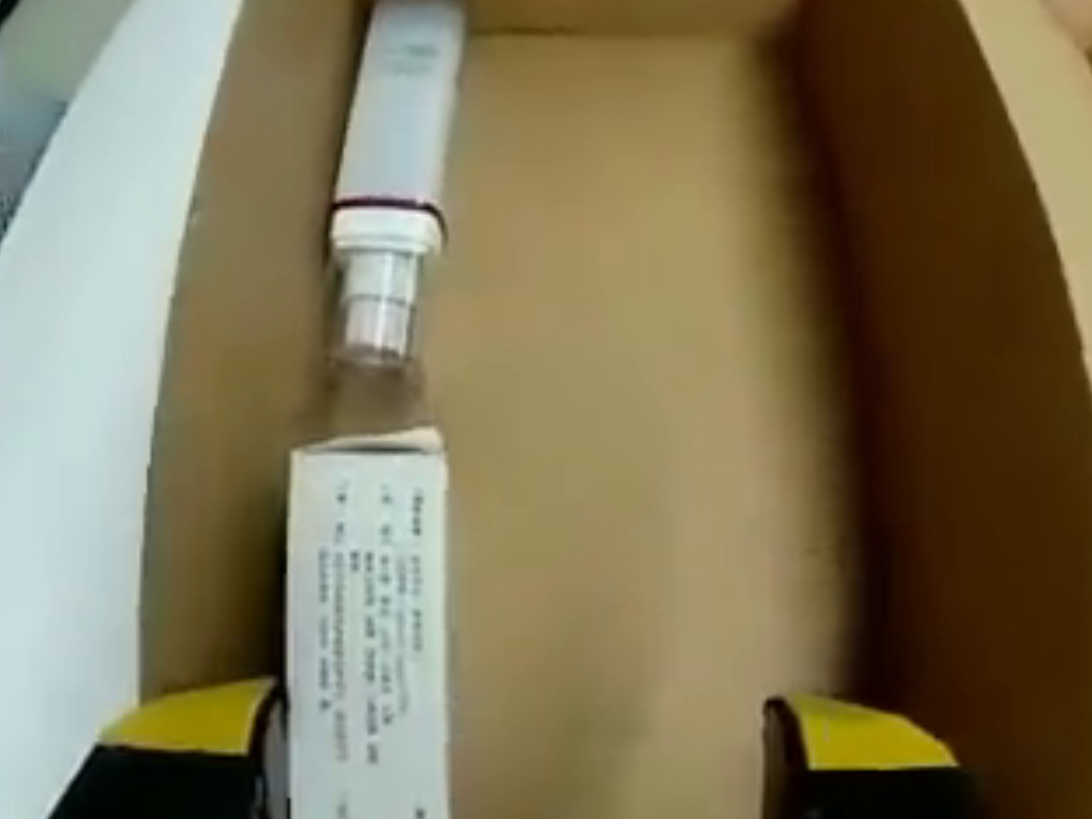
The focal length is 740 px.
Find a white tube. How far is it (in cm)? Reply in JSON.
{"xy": [390, 225], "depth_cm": 17.8}
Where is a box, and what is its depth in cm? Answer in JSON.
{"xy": [848, 379], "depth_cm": 19.2}
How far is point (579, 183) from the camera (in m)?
0.21
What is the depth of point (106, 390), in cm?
19.5
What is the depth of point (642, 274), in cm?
20.3
